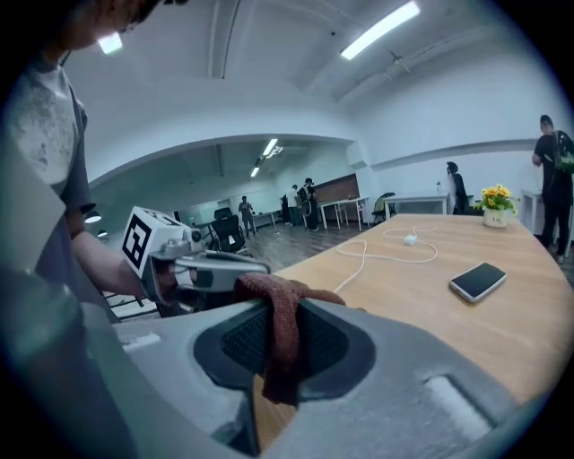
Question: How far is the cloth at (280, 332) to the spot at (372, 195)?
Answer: 3.45 meters.

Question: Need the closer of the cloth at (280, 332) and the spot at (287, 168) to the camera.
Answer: The cloth at (280, 332).

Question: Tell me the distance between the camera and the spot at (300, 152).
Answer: 4.41 meters.

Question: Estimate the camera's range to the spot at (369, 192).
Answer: 2.85 meters.

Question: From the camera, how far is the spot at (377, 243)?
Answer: 0.48 meters.

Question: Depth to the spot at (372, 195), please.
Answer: 2.81 meters.

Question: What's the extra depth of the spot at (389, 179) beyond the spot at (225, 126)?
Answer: 0.95 meters.

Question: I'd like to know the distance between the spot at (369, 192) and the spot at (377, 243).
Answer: 2.97 meters.

